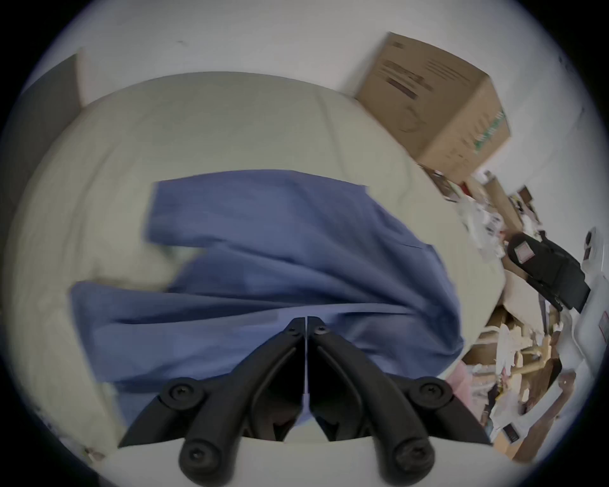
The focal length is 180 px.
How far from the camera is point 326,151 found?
33.9cm

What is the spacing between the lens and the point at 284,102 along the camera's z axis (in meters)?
0.410

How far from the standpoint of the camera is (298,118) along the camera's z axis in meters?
0.377

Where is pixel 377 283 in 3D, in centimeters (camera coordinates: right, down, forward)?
(9.1, 5.0, 21.1)

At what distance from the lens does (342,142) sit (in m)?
0.387

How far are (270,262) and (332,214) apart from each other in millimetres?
117

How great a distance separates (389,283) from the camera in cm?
21.6

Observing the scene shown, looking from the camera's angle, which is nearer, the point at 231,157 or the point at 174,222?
the point at 174,222

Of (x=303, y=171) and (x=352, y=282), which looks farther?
(x=303, y=171)

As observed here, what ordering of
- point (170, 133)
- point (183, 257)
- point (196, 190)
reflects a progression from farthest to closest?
1. point (170, 133)
2. point (196, 190)
3. point (183, 257)

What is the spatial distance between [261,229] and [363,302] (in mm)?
148

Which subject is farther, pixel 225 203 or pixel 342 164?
pixel 342 164

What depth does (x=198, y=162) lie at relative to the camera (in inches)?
8.72

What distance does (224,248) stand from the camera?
177mm

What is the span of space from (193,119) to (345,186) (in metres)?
0.337

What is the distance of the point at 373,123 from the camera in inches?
23.46

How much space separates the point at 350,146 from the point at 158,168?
400mm

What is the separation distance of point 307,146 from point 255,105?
205 mm

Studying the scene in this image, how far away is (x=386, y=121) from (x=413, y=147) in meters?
0.205

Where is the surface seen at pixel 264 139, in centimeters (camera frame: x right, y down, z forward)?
(-7.5, -19.1, 29.0)

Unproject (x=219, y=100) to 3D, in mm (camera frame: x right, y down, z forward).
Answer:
(-214, -364, 326)

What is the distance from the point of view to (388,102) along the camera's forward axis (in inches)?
23.78

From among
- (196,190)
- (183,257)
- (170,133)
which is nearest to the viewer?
(183,257)
